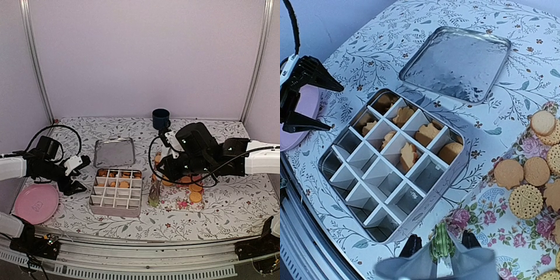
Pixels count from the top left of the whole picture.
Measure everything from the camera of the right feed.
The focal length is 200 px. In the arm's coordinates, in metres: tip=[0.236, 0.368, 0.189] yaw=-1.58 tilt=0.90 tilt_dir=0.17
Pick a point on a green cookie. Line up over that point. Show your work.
Green cookie: at (442, 248)
Going straight down, the gripper lands at: (471, 230)
Error right in the picture ≈ 0.004 m
Error up in the picture ≈ -0.003 m
Picture right, in the arm's axes = (cos(yaw), sin(yaw)) = (cos(-1.58), sin(-1.58)) = (-0.009, -1.000)
Picture up, in the arm's axes = (-sin(yaw), cos(yaw)) = (1.000, -0.009)
Move = error right * picture right + error up * picture up = 0.004 * (-0.009, -1.000) + (-0.003) * (1.000, -0.009) = (-0.003, -0.004) m
Goal = tip + move = (0.236, 0.368) + (-0.003, -0.004) = (0.233, 0.364) m
Length of the move = sqrt((-0.003)^2 + (-0.004)^2) = 0.005 m
Lined up before moving (within 0.02 m)? 0.005 < 0.02, so yes
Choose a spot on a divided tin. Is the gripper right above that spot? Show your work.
Divided tin: at (444, 175)
Going straight down, the gripper lands at: (471, 230)
Error right in the picture ≈ -0.024 m
Error up in the picture ≈ 0.069 m
Picture right, in the arm's axes = (cos(yaw), sin(yaw)) = (cos(-1.58), sin(-1.58)) = (-0.009, -1.000)
Picture up, in the arm's axes = (-sin(yaw), cos(yaw)) = (1.000, -0.009)
Move = error right * picture right + error up * picture up = -0.024 * (-0.009, -1.000) + 0.069 * (1.000, -0.009) = (0.069, 0.023) m
Goal = tip + move = (0.236, 0.368) + (0.069, 0.023) = (0.305, 0.391) m
Length of the move = sqrt(0.069^2 + 0.023^2) = 0.073 m
Lined up (within 0.02 m)? 0.073 >= 0.02, so no
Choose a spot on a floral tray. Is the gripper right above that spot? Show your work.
Floral tray: at (497, 224)
Going straight down, the gripper lands at: (471, 230)
Error right in the picture ≈ 0.036 m
Error up in the picture ≈ 0.003 m
Picture right, in the arm's axes = (cos(yaw), sin(yaw)) = (cos(-1.58), sin(-1.58)) = (-0.009, -1.000)
Picture up, in the arm's axes = (-sin(yaw), cos(yaw)) = (1.000, -0.009)
Move = error right * picture right + error up * picture up = 0.036 * (-0.009, -1.000) + 0.003 * (1.000, -0.009) = (0.003, -0.036) m
Goal = tip + move = (0.236, 0.368) + (0.003, -0.036) = (0.239, 0.332) m
Length of the move = sqrt(0.003^2 + (-0.036)^2) = 0.036 m
Lined up (within 0.02 m)? 0.036 >= 0.02, so no
